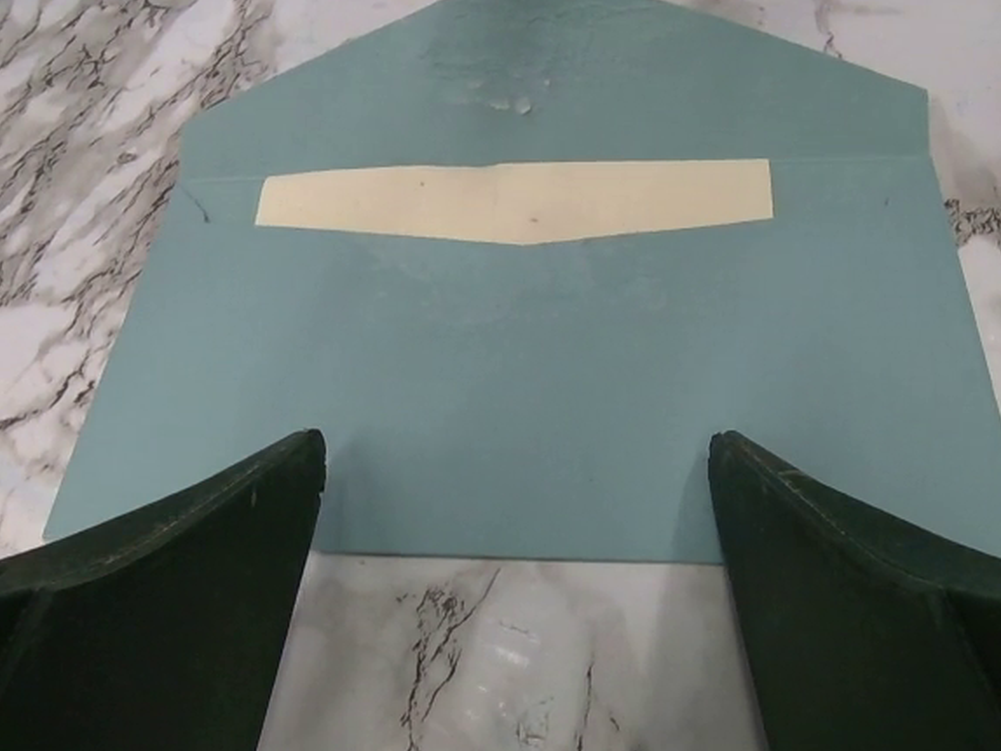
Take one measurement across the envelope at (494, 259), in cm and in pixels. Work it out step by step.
True span ≈ 22.0 cm
Opposite edges: (151, 250), (960, 273)
Span in pixels = sqrt((960 - 151)^2 + (273 - 250)^2) = 809 px
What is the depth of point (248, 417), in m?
0.170
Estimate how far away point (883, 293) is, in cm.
16.8
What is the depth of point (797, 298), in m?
0.169
